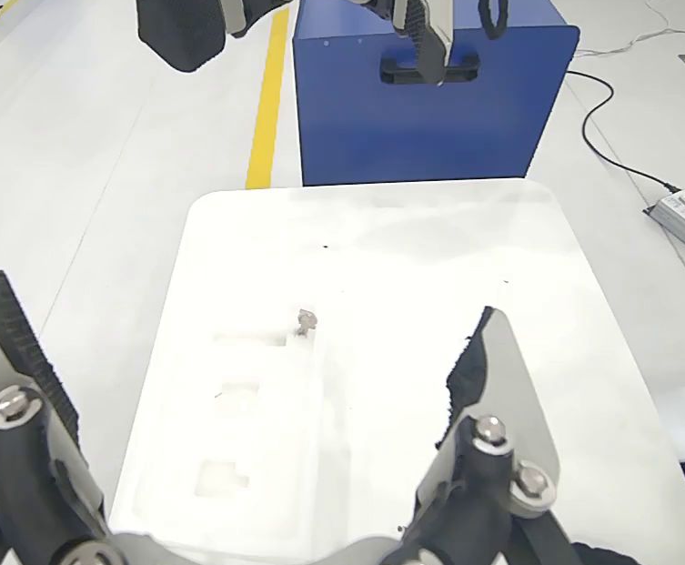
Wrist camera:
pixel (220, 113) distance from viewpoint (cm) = 199.2
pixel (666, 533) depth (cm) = 45.0
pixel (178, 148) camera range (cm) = 183.1
